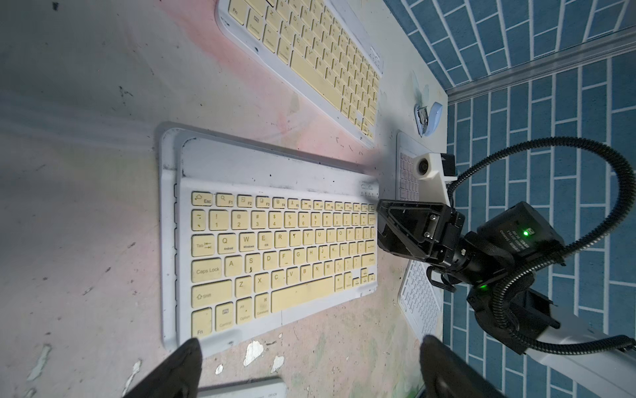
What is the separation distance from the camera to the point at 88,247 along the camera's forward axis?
5.03 inches

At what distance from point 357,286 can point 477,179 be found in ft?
1.878

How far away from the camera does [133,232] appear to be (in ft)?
0.466

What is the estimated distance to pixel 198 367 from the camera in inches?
3.48

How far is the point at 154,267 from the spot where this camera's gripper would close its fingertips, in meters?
0.120

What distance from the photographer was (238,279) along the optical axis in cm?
18.1

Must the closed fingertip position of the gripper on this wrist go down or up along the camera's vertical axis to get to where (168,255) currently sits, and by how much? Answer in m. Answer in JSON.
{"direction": "up", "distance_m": 0.023}

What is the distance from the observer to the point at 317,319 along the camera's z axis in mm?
264

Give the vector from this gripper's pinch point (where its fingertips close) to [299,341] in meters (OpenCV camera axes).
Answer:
(-0.013, 0.082, 0.149)

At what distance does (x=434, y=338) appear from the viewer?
0.088 metres

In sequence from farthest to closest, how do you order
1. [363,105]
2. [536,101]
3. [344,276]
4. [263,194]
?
[536,101] → [363,105] → [344,276] → [263,194]

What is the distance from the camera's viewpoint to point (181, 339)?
6.10 inches

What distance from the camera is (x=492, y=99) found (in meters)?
0.629

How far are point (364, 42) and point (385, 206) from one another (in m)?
0.222

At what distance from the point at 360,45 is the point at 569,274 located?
0.678 meters

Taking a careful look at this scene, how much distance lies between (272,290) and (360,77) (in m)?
0.286

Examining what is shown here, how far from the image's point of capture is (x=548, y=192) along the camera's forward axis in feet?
1.802

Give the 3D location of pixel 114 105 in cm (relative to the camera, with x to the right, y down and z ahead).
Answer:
(-11.9, -6.1, 13.4)

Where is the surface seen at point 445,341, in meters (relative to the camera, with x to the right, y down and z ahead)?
(0.424, 0.381, 0.700)

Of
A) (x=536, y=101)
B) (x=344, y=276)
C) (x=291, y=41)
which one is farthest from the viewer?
(x=536, y=101)

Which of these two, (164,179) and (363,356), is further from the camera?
(363,356)

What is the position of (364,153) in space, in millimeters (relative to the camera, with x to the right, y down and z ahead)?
(78, -81, 329)

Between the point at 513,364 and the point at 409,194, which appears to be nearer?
the point at 409,194

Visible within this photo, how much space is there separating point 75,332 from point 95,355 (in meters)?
0.018

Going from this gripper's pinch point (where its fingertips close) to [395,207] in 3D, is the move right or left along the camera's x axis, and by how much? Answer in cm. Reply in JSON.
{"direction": "right", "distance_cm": 10.5}

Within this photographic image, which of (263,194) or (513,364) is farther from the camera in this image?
(513,364)

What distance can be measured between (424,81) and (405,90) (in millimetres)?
115
